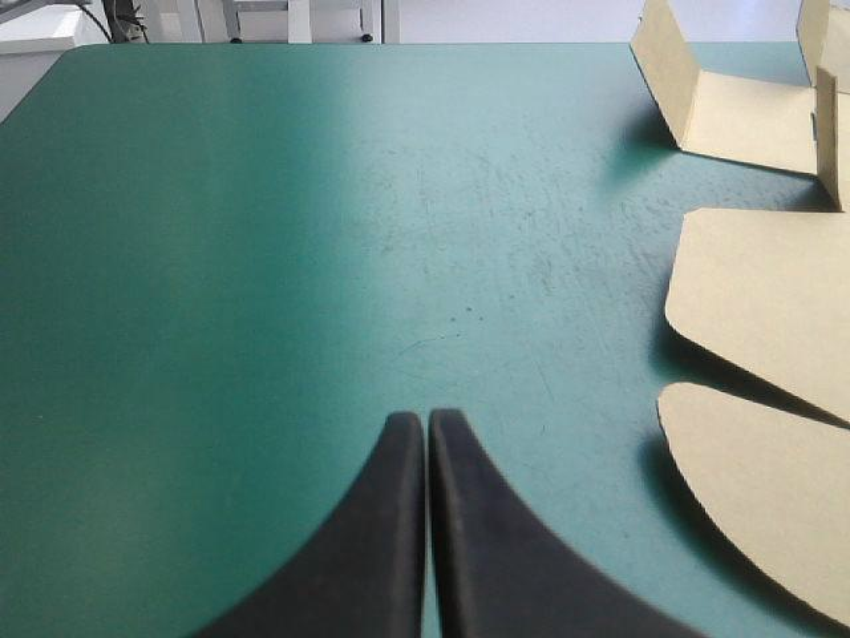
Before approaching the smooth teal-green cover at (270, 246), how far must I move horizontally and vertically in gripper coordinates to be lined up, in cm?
left by 10.0 / down by 6.1
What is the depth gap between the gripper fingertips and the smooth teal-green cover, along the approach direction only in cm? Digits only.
32.8
